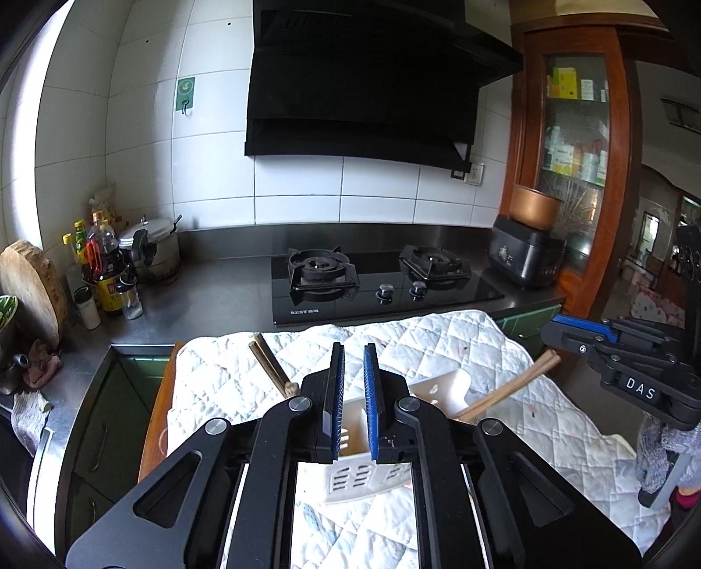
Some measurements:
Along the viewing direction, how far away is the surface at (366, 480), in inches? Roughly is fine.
9 inches
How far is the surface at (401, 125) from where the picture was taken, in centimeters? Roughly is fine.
85 centimeters
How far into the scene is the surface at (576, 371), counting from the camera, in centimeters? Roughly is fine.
102 centimeters
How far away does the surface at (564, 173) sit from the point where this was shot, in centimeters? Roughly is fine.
87 centimeters
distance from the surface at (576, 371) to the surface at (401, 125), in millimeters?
1464 millimeters
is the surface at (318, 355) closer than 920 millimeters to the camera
Yes
